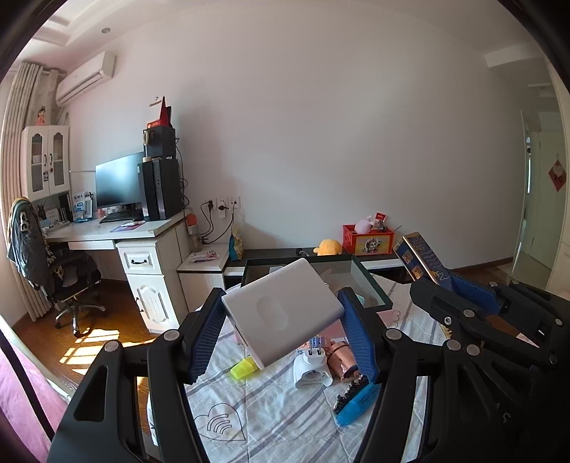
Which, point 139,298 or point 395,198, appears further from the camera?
point 395,198

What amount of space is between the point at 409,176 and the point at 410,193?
0.444 feet

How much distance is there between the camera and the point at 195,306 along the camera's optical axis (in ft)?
4.362

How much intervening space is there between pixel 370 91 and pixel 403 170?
65.6cm

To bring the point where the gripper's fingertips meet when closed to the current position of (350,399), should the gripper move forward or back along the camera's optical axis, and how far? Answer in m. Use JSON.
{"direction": "forward", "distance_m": 0.092}

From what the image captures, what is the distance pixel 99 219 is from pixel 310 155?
1773mm

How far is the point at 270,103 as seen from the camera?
1.319 metres

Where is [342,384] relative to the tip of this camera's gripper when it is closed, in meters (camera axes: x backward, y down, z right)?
(-0.125, 0.183, 0.091)

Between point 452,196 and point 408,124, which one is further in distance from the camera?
point 452,196

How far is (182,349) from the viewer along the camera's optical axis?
71 mm

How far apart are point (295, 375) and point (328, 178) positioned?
1.385m

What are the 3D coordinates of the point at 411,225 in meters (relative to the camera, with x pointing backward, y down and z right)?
(-1.586, -0.076, 1.082)

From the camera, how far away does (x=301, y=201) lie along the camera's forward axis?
1.518 metres

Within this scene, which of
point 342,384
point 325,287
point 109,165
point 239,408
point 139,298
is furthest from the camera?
point 109,165

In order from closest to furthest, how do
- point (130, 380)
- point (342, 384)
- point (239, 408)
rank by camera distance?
point (130, 380)
point (239, 408)
point (342, 384)

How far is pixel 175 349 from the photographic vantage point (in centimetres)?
6.9

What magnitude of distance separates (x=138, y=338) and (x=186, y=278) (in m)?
0.600

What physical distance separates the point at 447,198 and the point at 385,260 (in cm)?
95.1

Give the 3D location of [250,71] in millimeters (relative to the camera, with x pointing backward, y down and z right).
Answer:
(-1241, -1164, -215)

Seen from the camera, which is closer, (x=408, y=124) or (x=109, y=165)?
(x=109, y=165)

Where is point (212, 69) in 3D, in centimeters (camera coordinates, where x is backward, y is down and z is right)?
(-122.2, -121.2, -49.9)

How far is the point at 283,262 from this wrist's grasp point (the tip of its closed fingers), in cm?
43.1

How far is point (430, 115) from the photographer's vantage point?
4.321 ft

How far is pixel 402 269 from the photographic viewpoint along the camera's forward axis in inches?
50.32

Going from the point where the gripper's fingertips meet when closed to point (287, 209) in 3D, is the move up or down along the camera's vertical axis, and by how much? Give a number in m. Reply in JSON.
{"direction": "up", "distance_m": 0.209}

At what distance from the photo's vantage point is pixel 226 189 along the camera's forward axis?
1481 mm

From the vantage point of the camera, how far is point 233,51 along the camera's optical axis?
118.1 cm
